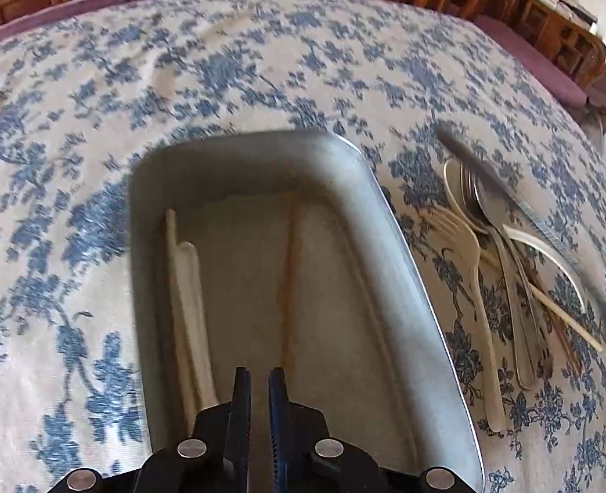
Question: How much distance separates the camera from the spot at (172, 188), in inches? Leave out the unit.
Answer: 7.6

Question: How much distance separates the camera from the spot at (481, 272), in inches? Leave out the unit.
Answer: 9.1

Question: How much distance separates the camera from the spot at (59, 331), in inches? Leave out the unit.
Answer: 6.3

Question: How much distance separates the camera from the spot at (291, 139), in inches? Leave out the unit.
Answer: 7.7

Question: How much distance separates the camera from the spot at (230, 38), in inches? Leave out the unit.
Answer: 14.2

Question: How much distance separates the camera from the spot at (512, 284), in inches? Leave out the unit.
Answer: 9.0

